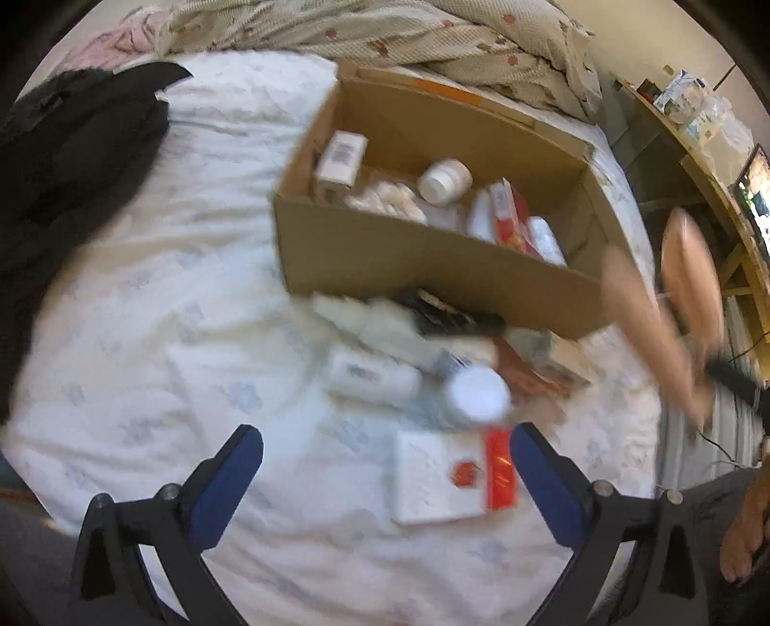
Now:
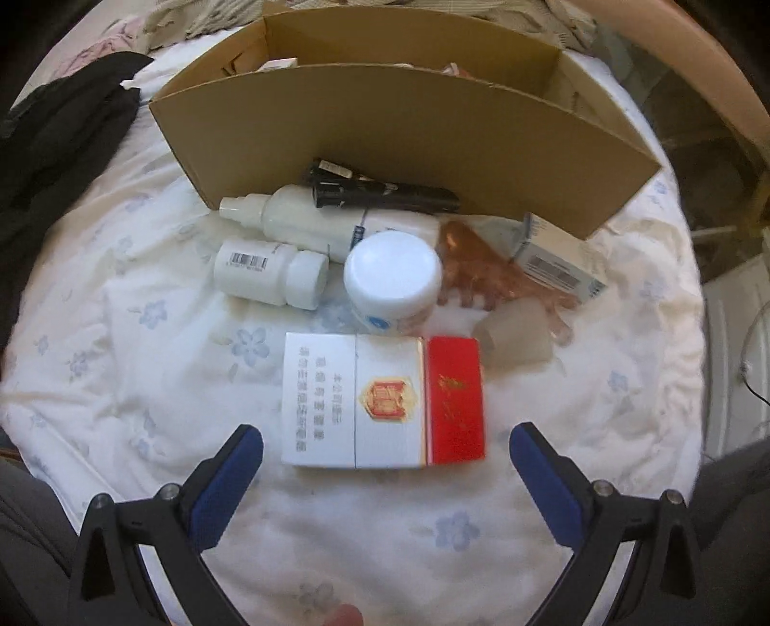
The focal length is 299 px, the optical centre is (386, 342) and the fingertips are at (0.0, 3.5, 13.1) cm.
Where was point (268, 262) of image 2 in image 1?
[381, 376]
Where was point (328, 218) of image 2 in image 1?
[425, 341]
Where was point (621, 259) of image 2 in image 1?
[602, 353]
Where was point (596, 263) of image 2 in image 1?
[587, 365]
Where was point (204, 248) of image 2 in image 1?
[295, 340]
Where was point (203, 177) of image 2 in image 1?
[296, 272]
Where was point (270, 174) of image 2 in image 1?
[363, 283]
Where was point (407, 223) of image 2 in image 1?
[477, 348]
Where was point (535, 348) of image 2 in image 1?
[544, 431]
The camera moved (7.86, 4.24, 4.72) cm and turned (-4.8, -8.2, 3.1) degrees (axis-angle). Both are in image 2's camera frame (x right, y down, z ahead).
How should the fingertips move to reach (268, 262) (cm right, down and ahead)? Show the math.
Match in image 1: (381, 376)
Lens distortion: small
Without the rotation = (381, 376) rotated by (4.8, 8.2, -3.1) degrees = (425, 350)
Disparity in x = 425 - 268 = 157 px
Pixels from centre = 425 - 386 = 39 px
Depth = (focal length * move right - pixels from centre * move ahead) / disparity = (299 * 7.86 - 39 * 4.72) / 157 = (2350.14 - 184.08) / 157 = 2166.06 / 157 = 13.8 cm
Right of the camera ≈ -5.9 cm
Down from the camera ≈ -4.0 cm
Offset = (right, down, depth) - fingertips = (-5.9, -4.0, 13.8) - (0.0, 3.5, 13.1) = (-5.9, -7.5, 0.7) cm
Would closing now pinch that exact spot? no
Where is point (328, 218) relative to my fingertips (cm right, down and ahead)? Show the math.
Match in image 1: (425, 341)
Lens distortion: small
Without the rotation = (425, 341) rotated by (4.8, 8.2, -3.1) degrees = (469, 312)
Disparity in x = 469 - 328 = 141 px
Pixels from centre = 469 - 386 = 83 px
Depth = (focal length * move right - pixels from centre * move ahead) / disparity = (299 * 7.86 - 83 * 4.72) / 141 = (2350.14 - 391.76) / 141 = 1958.38 / 141 = 13.9 cm
Right of the camera ≈ -2.9 cm
Down from the camera ≈ -6.2 cm
Offset = (right, down, depth) - fingertips = (-2.9, -6.2, 13.9) - (0.0, 3.5, 13.1) = (-2.9, -9.7, 0.8) cm
Would closing now pinch that exact spot? no
